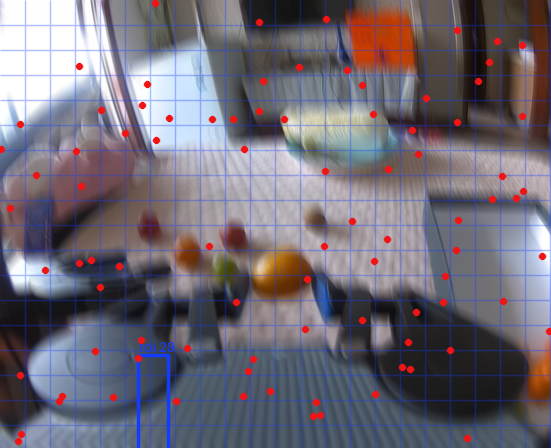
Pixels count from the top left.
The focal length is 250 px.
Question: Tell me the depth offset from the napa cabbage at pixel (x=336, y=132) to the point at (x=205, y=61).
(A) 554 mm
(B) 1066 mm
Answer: (B)

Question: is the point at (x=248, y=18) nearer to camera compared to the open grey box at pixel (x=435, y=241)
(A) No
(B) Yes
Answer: (A)

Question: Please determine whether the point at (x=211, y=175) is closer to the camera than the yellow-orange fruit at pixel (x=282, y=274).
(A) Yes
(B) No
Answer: (B)

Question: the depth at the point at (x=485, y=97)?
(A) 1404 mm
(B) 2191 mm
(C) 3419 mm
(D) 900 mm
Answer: (B)

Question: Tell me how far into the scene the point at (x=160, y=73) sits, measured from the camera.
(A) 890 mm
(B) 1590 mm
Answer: (B)

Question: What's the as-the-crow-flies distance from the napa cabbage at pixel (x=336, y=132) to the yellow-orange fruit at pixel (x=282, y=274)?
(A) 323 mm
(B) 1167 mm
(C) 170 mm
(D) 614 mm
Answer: (A)

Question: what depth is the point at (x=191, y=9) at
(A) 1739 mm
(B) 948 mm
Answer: (A)

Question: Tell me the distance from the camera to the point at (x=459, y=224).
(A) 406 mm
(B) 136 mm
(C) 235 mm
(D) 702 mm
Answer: (C)

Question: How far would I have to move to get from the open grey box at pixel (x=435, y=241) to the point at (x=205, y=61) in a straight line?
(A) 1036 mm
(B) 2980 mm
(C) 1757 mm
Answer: (C)

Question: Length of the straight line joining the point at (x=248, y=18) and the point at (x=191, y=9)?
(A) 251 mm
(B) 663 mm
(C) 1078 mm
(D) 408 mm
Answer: (B)

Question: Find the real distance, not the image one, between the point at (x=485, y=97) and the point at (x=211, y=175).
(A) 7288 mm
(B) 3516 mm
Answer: (B)

